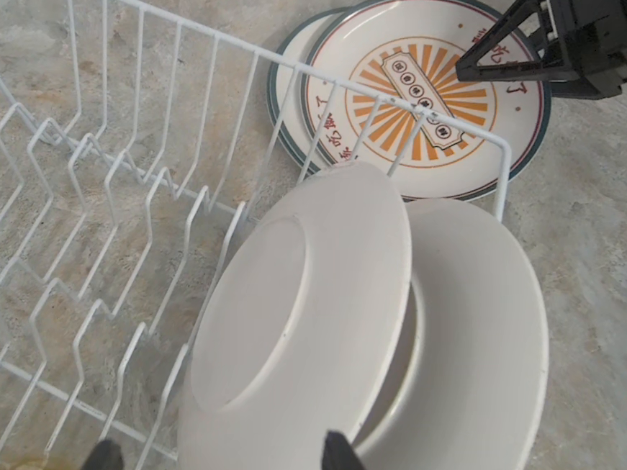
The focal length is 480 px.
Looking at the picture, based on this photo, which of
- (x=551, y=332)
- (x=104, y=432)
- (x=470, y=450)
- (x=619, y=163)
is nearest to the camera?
(x=470, y=450)

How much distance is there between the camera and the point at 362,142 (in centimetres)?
39.3

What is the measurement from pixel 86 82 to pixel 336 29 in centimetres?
21.8

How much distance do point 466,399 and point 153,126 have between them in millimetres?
287

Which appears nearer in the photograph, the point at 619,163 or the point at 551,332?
the point at 551,332

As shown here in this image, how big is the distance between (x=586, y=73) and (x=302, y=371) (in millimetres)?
269

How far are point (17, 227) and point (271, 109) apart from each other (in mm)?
213

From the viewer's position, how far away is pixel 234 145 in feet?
1.241

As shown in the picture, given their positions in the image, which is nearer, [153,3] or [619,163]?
[153,3]

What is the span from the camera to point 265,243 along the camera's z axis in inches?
10.15

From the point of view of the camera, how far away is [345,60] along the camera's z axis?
16.38 inches

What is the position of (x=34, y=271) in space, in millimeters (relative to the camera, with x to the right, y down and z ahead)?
(-196, 25, 310)

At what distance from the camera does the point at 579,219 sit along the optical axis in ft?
1.421

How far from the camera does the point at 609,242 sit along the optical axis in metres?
0.432

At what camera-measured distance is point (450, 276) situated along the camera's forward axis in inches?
9.03

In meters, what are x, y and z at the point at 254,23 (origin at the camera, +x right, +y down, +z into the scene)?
(-0.056, -0.183, 0.431)

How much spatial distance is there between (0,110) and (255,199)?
219mm

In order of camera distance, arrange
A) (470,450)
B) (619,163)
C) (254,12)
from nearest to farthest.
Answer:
(470,450) < (254,12) < (619,163)

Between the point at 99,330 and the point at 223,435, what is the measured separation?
14.4 cm

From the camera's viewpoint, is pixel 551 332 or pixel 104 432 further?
pixel 551 332

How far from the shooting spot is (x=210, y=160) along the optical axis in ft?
1.222

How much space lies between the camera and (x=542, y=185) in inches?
17.24

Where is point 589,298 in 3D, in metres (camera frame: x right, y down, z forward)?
(0.194, 0.040, 0.410)
